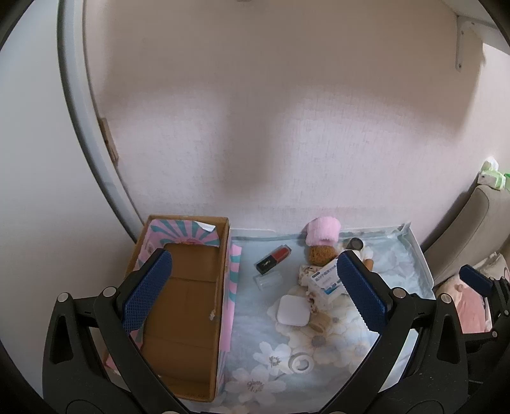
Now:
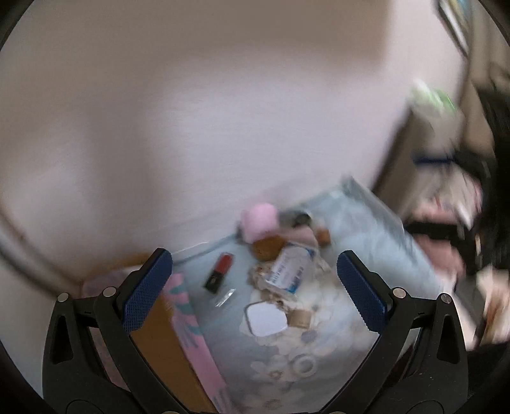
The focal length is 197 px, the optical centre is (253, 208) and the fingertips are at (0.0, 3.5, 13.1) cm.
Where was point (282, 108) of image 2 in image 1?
[372, 147]
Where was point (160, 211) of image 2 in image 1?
[254, 191]
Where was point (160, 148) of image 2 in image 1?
[277, 145]
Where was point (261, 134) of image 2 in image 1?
[351, 162]
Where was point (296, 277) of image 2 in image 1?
[335, 284]
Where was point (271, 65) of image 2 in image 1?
[373, 110]
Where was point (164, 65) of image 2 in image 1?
[301, 85]
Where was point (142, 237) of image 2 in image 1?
[227, 205]
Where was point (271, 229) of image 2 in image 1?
[330, 239]
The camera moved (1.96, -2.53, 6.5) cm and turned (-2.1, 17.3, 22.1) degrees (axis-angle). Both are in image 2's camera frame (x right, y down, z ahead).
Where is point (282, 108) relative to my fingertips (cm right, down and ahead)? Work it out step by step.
Same point in image 1: (372, 147)
Lens distortion: too large to triangulate
Estimated depth ≈ 25.7 cm
Right of the camera ≈ 4.2 cm
Down from the camera ≈ -14.6 cm
From the fingertips = (right, down, depth) - fingertips = (4.2, -14.6, 25.7) - (0.0, 3.5, 13.1) = (4.2, -18.1, 12.6) cm
If I closed now, would that point be between the fingertips? no
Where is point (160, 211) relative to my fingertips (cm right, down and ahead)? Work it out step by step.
Same point in image 1: (254, 191)
Lens distortion: too large to triangulate
Estimated depth ≈ 26.4 cm
Right of the camera ≈ -13.7 cm
Down from the camera ≈ 0.4 cm
From the fingertips = (right, down, depth) - fingertips = (-13.7, 0.4, 26.4) - (0.0, 3.5, 13.1) = (-13.7, -3.1, 13.3) cm
If I closed now, would that point be between the fingertips? no
